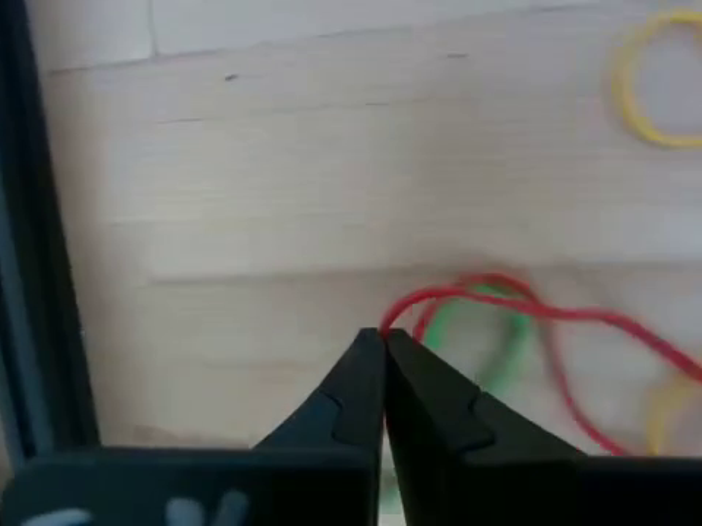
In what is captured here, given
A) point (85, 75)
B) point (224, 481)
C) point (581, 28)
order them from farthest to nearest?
1. point (85, 75)
2. point (581, 28)
3. point (224, 481)

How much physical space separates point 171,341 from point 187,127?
0.219 feet

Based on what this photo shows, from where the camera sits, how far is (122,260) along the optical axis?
14.6cm

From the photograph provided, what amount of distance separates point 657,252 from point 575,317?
25 mm

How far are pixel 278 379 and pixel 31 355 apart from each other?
0.08 meters

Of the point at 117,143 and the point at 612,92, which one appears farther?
the point at 117,143

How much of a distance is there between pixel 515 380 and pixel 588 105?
0.07 meters

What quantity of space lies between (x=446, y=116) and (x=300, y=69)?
1.60 inches

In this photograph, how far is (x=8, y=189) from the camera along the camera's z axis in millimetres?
132

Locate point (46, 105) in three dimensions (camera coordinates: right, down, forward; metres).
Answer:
(-0.094, -0.049, 0.140)

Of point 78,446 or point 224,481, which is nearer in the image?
point 224,481

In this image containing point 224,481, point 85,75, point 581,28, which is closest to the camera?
point 224,481

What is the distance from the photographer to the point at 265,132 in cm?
13.1

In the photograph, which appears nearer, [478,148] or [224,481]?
[224,481]

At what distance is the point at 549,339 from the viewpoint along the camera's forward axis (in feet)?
0.43

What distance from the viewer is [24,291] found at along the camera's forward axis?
138 mm

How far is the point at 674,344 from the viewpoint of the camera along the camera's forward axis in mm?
125

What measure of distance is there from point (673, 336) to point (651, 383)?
0.01 m

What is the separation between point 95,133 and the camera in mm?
139

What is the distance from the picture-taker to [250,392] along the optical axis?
0.15 m

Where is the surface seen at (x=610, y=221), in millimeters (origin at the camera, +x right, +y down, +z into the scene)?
(65, -10, 122)

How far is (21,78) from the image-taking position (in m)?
0.13

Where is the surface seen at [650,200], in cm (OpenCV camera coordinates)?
(7.3, -1.5, 12.0)
